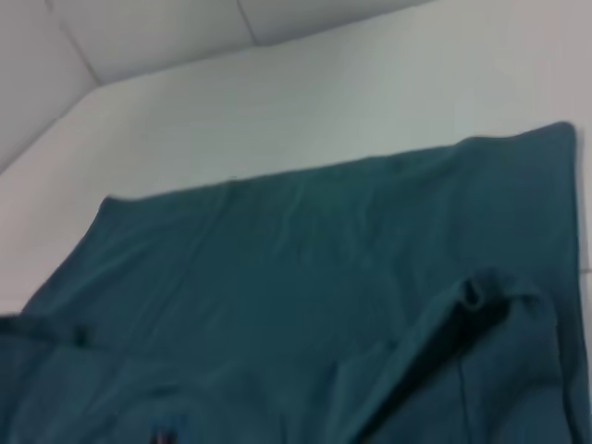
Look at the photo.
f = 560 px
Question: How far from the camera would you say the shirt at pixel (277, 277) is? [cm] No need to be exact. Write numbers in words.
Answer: Forty-seven centimetres.

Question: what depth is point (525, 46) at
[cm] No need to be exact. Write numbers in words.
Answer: Sixty-two centimetres.

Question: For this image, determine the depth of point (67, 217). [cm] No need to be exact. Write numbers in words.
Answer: Seventy-four centimetres.

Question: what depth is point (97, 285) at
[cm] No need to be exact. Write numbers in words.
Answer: Fifty-eight centimetres.

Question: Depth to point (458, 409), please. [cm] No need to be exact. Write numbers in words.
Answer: Thirty-two centimetres.

